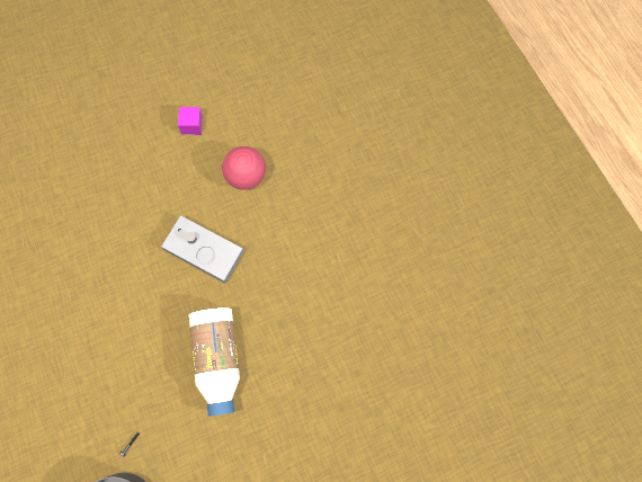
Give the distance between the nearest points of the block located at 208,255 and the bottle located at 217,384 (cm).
~3.6 cm
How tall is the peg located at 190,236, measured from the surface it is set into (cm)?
~1.4 cm
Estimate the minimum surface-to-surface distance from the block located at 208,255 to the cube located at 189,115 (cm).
~12.2 cm
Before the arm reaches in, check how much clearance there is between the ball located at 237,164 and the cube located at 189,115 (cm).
~5.8 cm
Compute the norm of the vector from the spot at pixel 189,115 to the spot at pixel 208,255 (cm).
~19.2 cm
